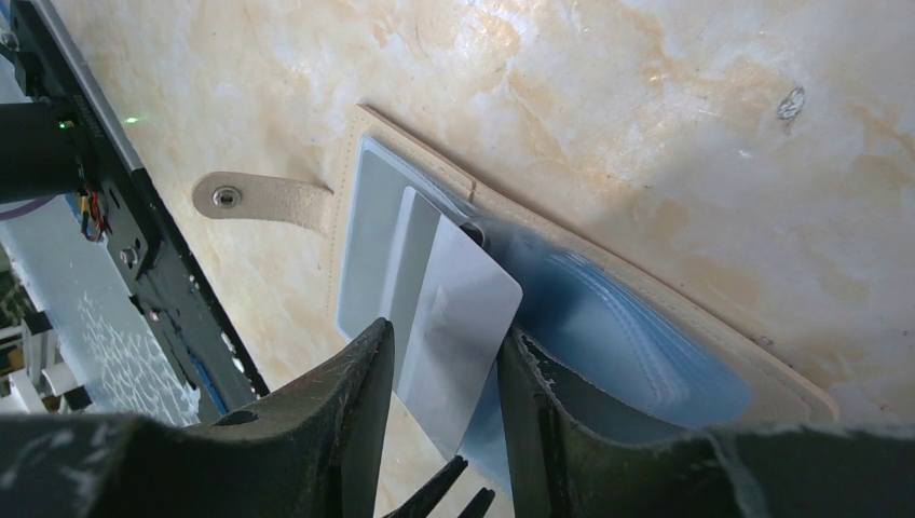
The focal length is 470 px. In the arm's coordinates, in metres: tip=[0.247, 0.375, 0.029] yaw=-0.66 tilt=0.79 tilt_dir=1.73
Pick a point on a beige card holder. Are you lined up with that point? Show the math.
Beige card holder: pixel (277, 200)
Spot straight below the gripper: (446, 325)
Error right in the picture: about -0.095 m
Error up in the picture: about 0.026 m
Picture right, in the arm's axes = (cos(yaw), sin(yaw)) = (cos(-0.66), sin(-0.66)) = (0.790, -0.613)
Picture up, in the arm's axes = (-sin(yaw), cos(yaw)) = (0.613, 0.790)
Move = error right * picture right + error up * picture up = -0.095 * (0.790, -0.613) + 0.026 * (0.613, 0.790) = (-0.059, 0.079) m
Target = tip + move = (0.247, 0.375) + (-0.059, 0.079) = (0.188, 0.454) m
Length of the move = sqrt((-0.059)^2 + 0.079^2) = 0.099 m
Lined up (within 0.02 m)? 0.099 >= 0.02, so no
